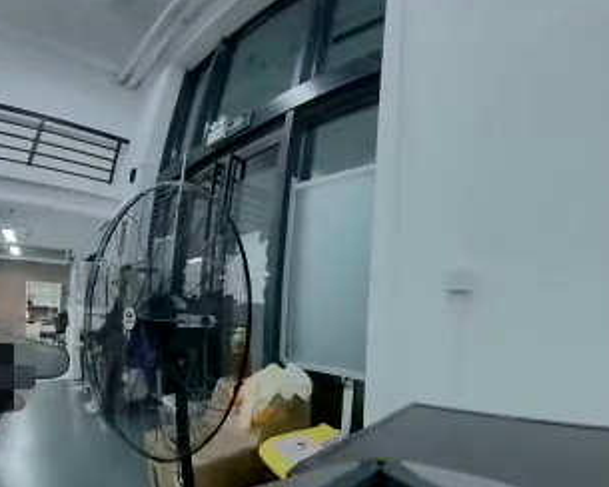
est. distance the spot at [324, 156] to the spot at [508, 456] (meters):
2.15
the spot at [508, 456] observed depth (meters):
0.36
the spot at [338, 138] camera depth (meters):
2.20
